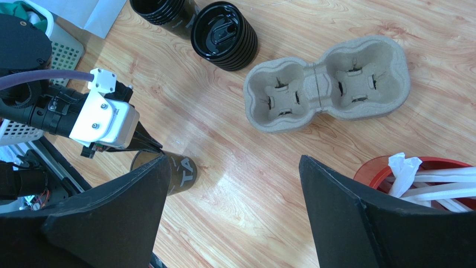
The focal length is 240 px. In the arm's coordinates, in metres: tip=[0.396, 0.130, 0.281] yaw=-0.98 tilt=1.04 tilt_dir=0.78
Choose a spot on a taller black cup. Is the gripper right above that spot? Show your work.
Taller black cup: pixel (161, 11)
Going straight down, the gripper lands at: (286, 163)
Gap right in the picture ~ -0.169 m
Gap up in the picture ~ 0.234 m
Picture right, in the arm's axes = (cos(yaw), sin(yaw)) = (cos(-0.98), sin(-0.98)) = (0.557, -0.830)
Picture up, in the arm's axes = (-sin(yaw), cos(yaw)) = (0.830, 0.557)
Move = gap right * picture right + gap up * picture up = -0.169 * (0.557, -0.830) + 0.234 * (0.830, 0.557) = (0.100, 0.271) m
Goal = tip + move = (0.396, 0.130) + (0.100, 0.271) = (0.496, 0.401) m
Length of the move = sqrt(0.100**2 + 0.271**2) = 0.289 m
Lined up (within 0.02 m)? 0.289 >= 0.02, so no
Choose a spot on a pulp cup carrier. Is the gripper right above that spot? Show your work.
Pulp cup carrier: pixel (326, 84)
Going straight down, the gripper lands at: (286, 163)
Gap right in the picture ~ 0.065 m
Gap up in the picture ~ 0.104 m
Picture right, in the arm's axes = (cos(yaw), sin(yaw)) = (cos(-0.98), sin(-0.98)) = (0.557, -0.830)
Picture up, in the arm's axes = (-sin(yaw), cos(yaw)) = (0.830, 0.557)
Move = gap right * picture right + gap up * picture up = 0.065 * (0.557, -0.830) + 0.104 * (0.830, 0.557) = (0.123, 0.004) m
Goal = tip + move = (0.396, 0.130) + (0.123, 0.004) = (0.519, 0.134) m
Length of the move = sqrt(0.123**2 + 0.004**2) = 0.123 m
Lined up (within 0.02 m)? 0.123 >= 0.02, so no
